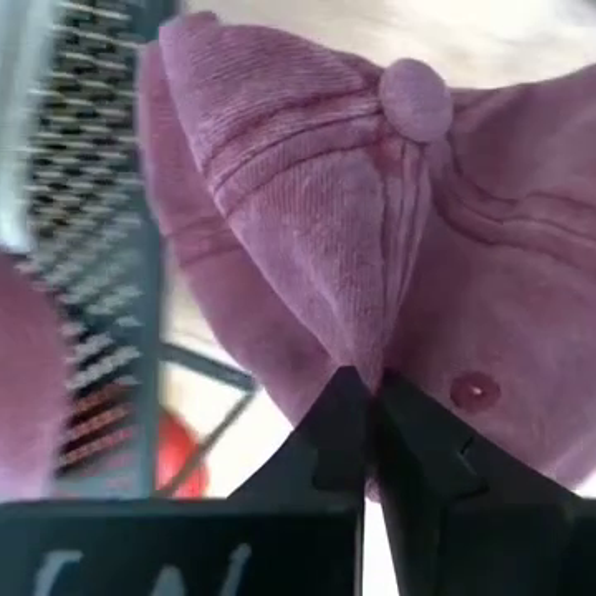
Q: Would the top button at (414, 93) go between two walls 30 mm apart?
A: yes
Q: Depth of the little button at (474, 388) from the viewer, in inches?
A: 4.4 in
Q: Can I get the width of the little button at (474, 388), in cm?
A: 1.0 cm
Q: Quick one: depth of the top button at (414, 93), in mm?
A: 116 mm
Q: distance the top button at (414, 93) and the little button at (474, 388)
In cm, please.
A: 6.4 cm
